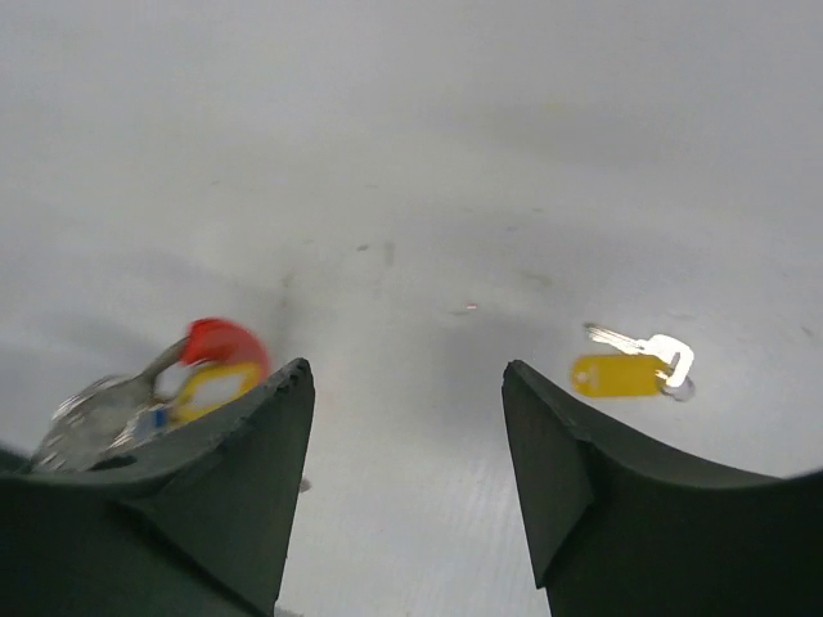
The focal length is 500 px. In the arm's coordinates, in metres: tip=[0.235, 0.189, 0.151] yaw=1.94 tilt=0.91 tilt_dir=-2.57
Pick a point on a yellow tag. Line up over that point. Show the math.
Yellow tag: at (598, 375)
Going straight down, the gripper lands at: (472, 345)
Error right in the image ≈ 0.067 m
Error up in the image ≈ -0.015 m
Image right, in the arm's axes = (cos(yaw), sin(yaw)) = (cos(1.94), sin(1.94)) = (-0.361, 0.933)
Image up, in the arm's axes = (-sin(yaw), cos(yaw)) = (-0.933, -0.361)
Move = error right × image right + error up × image up = 0.067 × (-0.361, 0.933) + (-0.015) × (-0.933, -0.361) = (-0.010, 0.068) m
Target = tip + move = (0.235, 0.189) + (-0.010, 0.068) = (0.225, 0.257) m
Length of the move = √((-0.010)² + 0.068²) = 0.069 m
Lined up before the move (within 0.02 m)? 0.069 ≥ 0.02, so no
